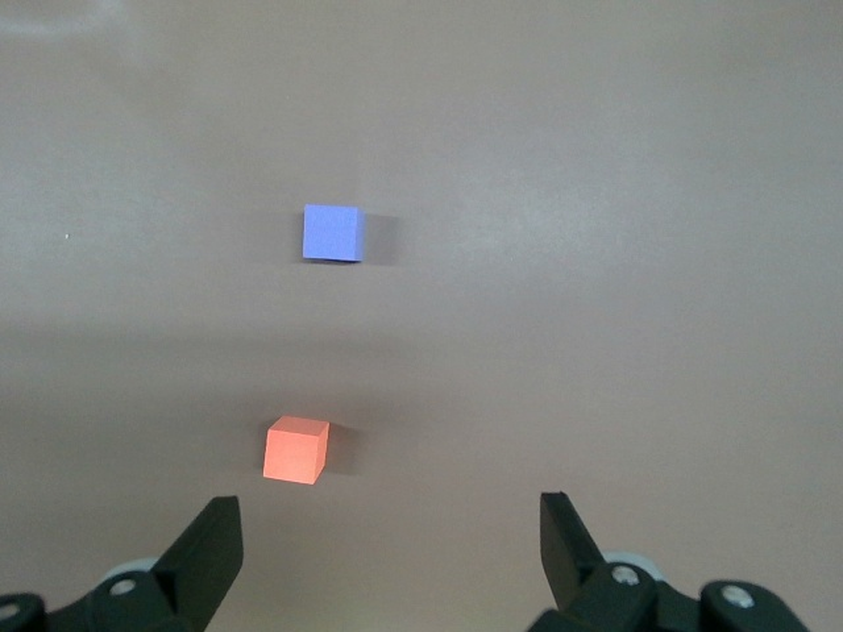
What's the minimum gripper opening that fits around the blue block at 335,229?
6.7 cm
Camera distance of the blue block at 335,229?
57.4 cm
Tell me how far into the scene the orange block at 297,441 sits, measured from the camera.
60.6 cm
